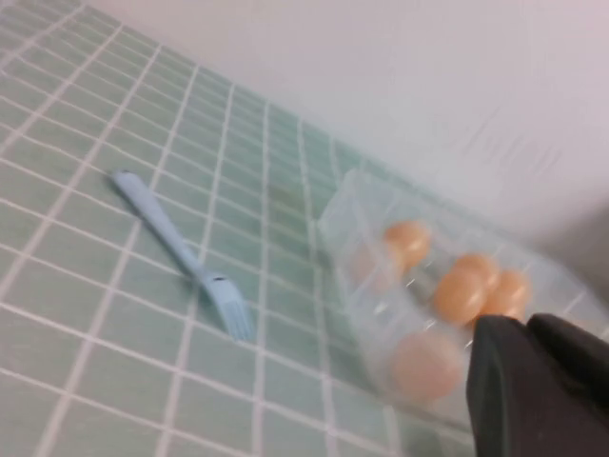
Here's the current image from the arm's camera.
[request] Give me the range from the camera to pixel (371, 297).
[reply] 40.8 cm.
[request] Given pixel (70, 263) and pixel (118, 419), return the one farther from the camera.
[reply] Pixel (70, 263).
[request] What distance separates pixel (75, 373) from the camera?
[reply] 25.9 cm.
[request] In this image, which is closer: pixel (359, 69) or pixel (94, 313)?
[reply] Pixel (94, 313).
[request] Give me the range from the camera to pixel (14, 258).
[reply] 29.3 cm.
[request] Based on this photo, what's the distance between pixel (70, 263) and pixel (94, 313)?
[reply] 3.7 cm.
